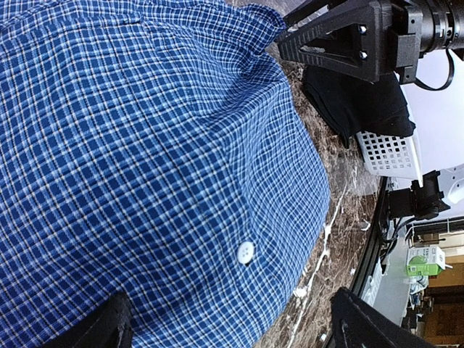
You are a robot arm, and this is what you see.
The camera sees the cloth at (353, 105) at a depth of 35 centimetres.
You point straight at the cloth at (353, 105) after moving 20 centimetres right and 5 centimetres up.
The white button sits 4 centimetres from the gripper's fingertips.
